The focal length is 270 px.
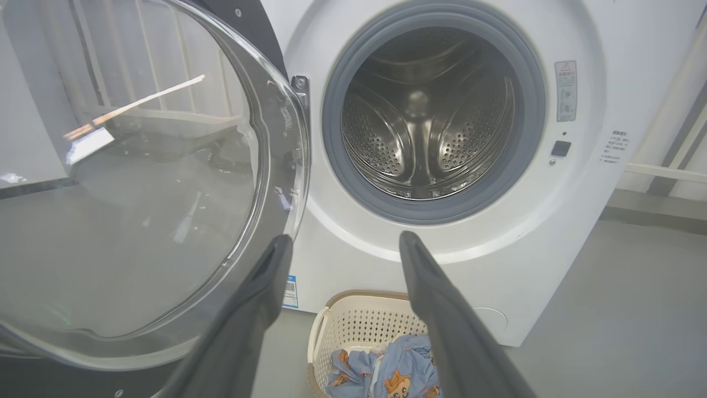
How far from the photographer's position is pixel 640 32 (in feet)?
0.989

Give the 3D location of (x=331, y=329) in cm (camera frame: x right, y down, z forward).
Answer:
(-4.1, 26.5, 53.0)

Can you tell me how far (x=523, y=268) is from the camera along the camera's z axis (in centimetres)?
47.7

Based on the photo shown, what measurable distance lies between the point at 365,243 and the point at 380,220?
0.188ft

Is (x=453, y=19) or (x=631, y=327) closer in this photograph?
(x=453, y=19)

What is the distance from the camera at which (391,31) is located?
362mm

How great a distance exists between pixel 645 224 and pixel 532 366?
1.089m

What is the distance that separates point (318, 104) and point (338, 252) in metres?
0.277

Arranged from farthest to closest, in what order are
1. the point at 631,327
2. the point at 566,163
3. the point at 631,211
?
the point at 631,211 > the point at 631,327 > the point at 566,163

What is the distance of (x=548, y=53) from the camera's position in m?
0.343

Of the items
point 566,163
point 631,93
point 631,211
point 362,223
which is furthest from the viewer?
point 631,211

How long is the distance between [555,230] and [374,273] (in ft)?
1.043

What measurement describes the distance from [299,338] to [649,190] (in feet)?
5.745

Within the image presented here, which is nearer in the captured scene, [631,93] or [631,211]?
[631,93]

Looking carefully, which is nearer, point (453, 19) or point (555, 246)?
point (453, 19)

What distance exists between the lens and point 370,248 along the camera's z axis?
20.58 inches

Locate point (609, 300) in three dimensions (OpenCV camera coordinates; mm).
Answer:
(717, 300, 734)

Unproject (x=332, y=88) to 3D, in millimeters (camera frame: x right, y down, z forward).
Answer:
(-30, -156, 409)

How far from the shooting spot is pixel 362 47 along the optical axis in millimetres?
379

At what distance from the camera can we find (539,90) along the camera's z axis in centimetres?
36.4

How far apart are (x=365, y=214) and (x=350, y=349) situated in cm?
29.4

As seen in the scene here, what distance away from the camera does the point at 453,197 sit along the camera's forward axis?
474 mm

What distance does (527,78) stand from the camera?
1.178ft
